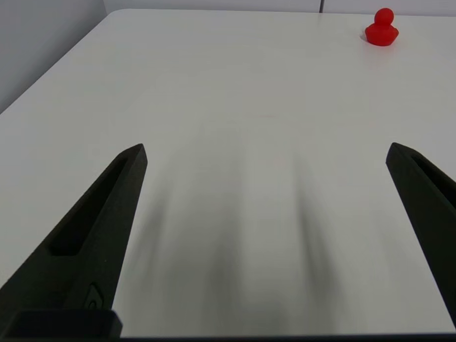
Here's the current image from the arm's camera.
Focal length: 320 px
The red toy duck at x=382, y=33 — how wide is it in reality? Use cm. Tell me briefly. Measured across, the red toy duck at x=382, y=33 comes to 3.8 centimeters.
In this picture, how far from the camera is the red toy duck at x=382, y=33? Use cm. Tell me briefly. The red toy duck at x=382, y=33 appears at a camera distance of 45.5 centimeters.
